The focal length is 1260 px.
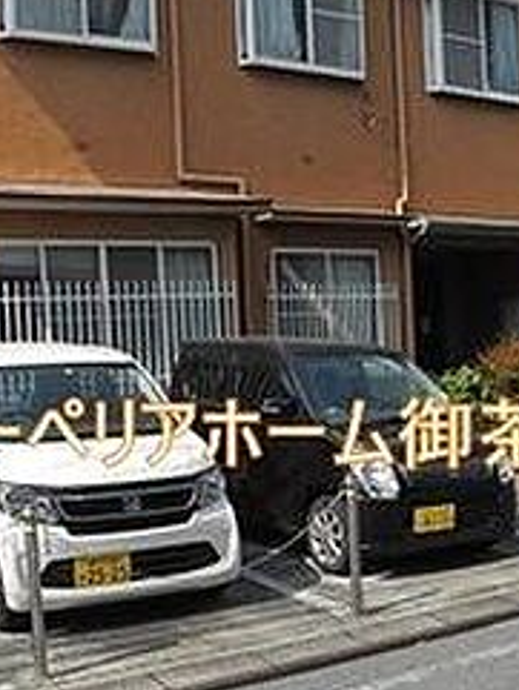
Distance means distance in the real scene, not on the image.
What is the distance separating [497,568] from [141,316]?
5.69m

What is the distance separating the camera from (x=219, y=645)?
7279 millimetres

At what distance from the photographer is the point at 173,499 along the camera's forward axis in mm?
8063

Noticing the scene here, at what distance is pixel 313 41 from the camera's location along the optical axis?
1571 cm

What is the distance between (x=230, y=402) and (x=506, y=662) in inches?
175

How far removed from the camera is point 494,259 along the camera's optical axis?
19360 mm

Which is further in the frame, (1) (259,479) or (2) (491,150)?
(2) (491,150)

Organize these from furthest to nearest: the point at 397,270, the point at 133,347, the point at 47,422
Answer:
the point at 397,270
the point at 133,347
the point at 47,422

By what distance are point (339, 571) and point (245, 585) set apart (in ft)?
2.36

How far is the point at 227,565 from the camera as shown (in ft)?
26.8

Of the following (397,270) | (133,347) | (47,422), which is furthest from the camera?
(397,270)

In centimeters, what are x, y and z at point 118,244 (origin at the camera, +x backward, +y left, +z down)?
(-1353, 146, -104)

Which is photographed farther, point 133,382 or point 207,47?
point 207,47

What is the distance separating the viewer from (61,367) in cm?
955

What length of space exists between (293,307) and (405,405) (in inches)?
204

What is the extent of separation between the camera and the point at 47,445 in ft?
27.7

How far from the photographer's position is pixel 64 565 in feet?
25.0

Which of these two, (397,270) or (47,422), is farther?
(397,270)

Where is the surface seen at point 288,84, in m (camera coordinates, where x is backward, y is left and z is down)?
(-15.43, -0.36, -3.10)

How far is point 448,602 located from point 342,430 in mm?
1835

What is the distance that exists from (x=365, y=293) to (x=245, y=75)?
299 cm

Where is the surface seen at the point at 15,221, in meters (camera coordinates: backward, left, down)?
(-12.89, 2.41, -1.21)

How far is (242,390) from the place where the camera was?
10674mm
